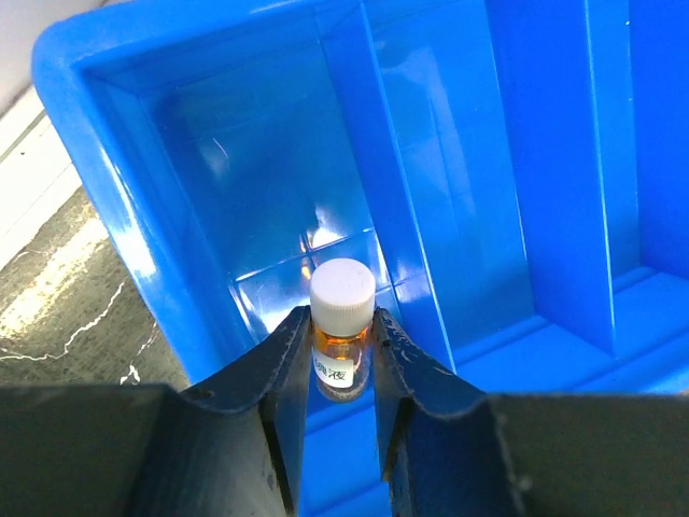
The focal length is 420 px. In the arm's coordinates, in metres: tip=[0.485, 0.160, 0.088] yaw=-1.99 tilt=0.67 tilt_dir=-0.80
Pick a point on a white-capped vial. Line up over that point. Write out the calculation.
White-capped vial: at (342, 284)
Spot straight below the gripper: (340, 316)
Offset right in the image ≈ -0.005 m
Offset up in the image ≈ 0.018 m
Image right, in the arm's axes = (cos(yaw), sin(yaw)) = (cos(-1.99), sin(-1.99)) = (-0.407, -0.913)
Image up, in the arm's axes = (-sin(yaw), cos(yaw)) = (0.913, -0.407)
Move = offset right * image right + offset up * image up = -0.005 * (-0.407, -0.913) + 0.018 * (0.913, -0.407) = (0.018, -0.003) m
New position = tip + move = (0.485, 0.160) + (0.018, -0.003) = (0.503, 0.157) m
Distance to move = sqrt(0.018^2 + (-0.003)^2) = 0.018 m
Lined up before the move (within 0.02 m)? 0.018 < 0.02, so yes
